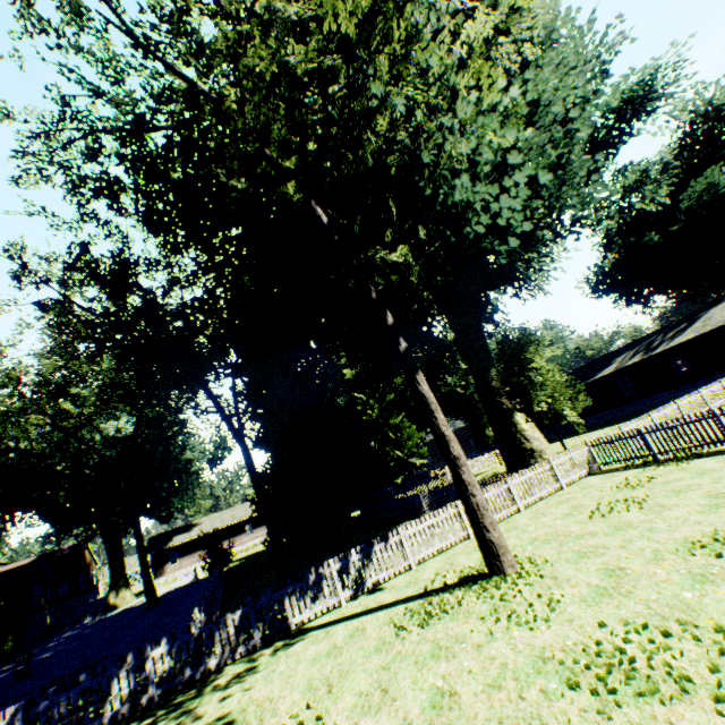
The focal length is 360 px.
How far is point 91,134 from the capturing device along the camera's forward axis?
1053 centimetres

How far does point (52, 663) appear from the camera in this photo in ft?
66.8

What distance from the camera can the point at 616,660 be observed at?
4.51 metres

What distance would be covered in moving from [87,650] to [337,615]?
19.6m

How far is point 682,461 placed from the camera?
481 inches

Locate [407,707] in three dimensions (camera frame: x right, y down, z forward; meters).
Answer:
(0.64, 4.90, 5.15)

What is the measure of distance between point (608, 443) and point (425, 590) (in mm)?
11058

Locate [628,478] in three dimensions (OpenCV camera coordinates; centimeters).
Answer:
(937, 410, 1279)

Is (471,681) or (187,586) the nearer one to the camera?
(471,681)

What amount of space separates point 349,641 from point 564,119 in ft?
105

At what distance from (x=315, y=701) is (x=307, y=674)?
125 centimetres

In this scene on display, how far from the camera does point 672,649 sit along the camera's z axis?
4355 mm

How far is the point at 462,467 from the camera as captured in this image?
9.27 m

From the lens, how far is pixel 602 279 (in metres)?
43.6

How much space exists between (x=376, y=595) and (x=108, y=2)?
1618 centimetres

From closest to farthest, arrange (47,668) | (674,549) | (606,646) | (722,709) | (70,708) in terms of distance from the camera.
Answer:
1. (722,709)
2. (606,646)
3. (674,549)
4. (70,708)
5. (47,668)

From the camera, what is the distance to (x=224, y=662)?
9.87 meters

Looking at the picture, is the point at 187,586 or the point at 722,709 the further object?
the point at 187,586

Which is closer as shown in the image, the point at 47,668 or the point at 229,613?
the point at 229,613

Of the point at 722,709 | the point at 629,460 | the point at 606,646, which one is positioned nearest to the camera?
the point at 722,709

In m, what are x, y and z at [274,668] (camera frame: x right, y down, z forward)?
(-1.98, 6.91, 8.18)

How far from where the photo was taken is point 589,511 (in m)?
10.6

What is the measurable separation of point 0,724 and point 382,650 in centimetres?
858
